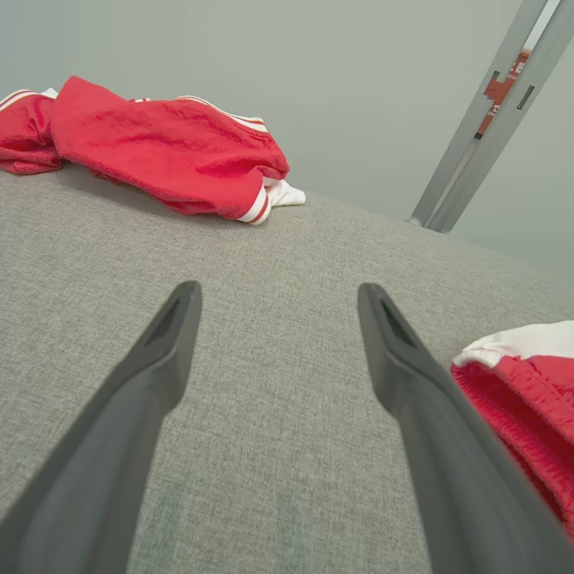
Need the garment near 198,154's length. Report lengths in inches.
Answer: It's 8.7 in long.
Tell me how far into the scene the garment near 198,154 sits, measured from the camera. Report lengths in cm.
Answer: Around 33.1 cm.
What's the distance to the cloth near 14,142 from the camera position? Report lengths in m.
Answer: Maybe 0.304 m.
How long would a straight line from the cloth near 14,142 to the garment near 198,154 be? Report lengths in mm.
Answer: Roughly 145 mm.
